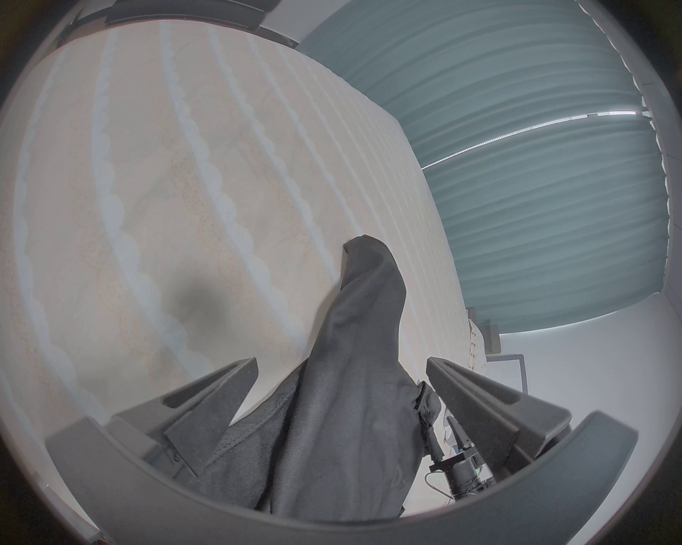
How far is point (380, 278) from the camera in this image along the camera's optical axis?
7.46 inches

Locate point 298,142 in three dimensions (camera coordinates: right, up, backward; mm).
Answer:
(-53, 164, -201)

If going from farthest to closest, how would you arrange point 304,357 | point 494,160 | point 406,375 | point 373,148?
point 494,160, point 373,148, point 406,375, point 304,357

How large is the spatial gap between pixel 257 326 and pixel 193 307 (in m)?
0.048

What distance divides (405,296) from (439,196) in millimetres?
1320

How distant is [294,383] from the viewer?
13.5 cm

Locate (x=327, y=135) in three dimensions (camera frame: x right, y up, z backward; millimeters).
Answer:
(-20, 223, -256)

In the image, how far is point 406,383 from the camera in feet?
0.887

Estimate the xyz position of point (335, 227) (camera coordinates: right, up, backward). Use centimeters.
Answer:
(-0.6, 5.4, -22.0)

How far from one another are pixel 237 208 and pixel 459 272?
5.500 feet

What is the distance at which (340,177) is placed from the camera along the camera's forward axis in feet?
0.837

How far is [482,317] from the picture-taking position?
4.921 feet

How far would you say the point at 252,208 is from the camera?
0.142m

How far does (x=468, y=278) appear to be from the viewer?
137.8 cm

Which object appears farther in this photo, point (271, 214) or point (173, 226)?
point (271, 214)

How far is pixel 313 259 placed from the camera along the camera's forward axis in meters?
0.185

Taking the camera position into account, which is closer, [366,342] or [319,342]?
[319,342]

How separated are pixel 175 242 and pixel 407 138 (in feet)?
4.902

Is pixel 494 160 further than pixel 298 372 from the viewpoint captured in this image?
Yes

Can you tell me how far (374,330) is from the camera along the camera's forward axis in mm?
202

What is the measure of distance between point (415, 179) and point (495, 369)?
160.2cm

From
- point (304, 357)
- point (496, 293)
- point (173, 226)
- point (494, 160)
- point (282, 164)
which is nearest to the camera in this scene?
point (173, 226)

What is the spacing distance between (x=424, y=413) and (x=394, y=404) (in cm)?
15.6
